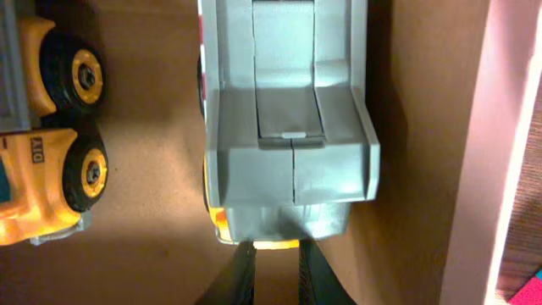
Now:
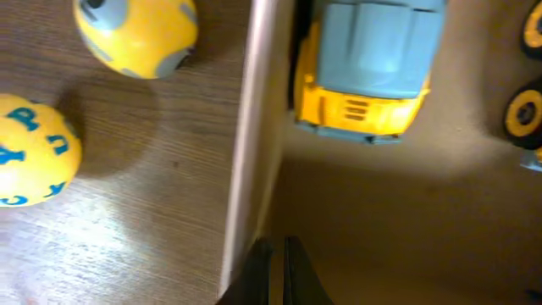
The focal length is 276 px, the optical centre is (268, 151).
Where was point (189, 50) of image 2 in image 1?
out of view
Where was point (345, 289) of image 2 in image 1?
out of view
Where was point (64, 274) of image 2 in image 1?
out of view
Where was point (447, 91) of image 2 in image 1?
[149, 154]
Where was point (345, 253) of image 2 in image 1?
out of view
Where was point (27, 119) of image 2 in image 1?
out of view
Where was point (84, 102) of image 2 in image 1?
out of view
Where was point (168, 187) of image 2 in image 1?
out of view
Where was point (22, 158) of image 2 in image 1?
out of view
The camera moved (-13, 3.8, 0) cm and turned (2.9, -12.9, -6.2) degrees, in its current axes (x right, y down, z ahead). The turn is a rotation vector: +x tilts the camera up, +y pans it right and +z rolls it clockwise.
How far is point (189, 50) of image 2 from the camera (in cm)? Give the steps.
Same point in image 1: out of view, so can't triangulate
Estimated depth ~ 15.8 cm
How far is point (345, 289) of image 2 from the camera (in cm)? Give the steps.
Same point in image 1: out of view, so can't triangulate
Estimated depth ~ 17.9 cm
